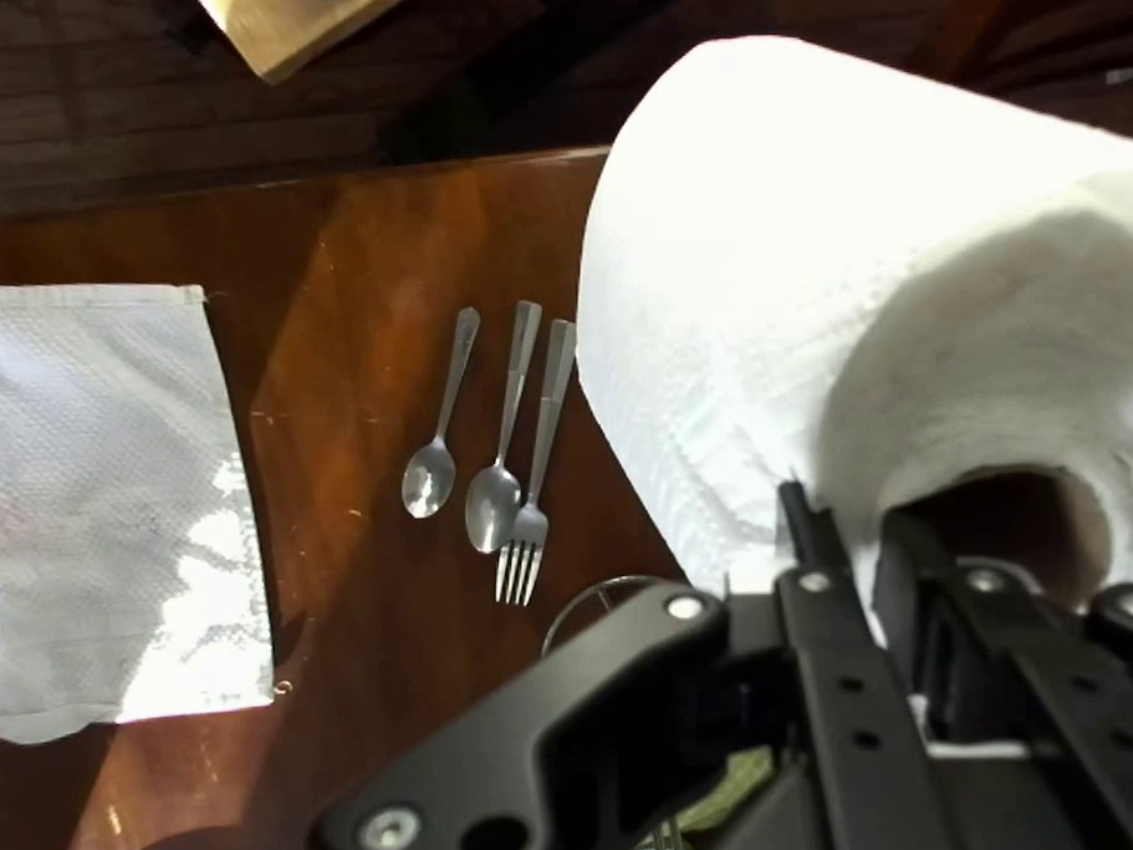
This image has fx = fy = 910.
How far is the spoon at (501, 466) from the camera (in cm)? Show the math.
Actual size: about 15.8 cm
Edges: (480, 551), (541, 310)
Size in the image = sqrt((541 - 480)^2 + (551 - 310)^2) = 249 px
Distance from the camera = focal length * actual size / size in the image = 910 * 15.8 / 249 = 57.7 cm
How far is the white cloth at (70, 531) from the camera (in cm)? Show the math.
Actual size: about 27.6 cm
Edges: (62, 286), (77, 729)
Size in the image = sqrt((77 - 62)^2 + (729 - 286)^2) = 443 px
Distance from the camera = focal length * actual size / size in the image = 910 * 27.6 / 443 = 56.7 cm
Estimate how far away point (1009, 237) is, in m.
0.127
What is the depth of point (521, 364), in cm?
57.9
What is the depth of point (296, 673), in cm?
59.5
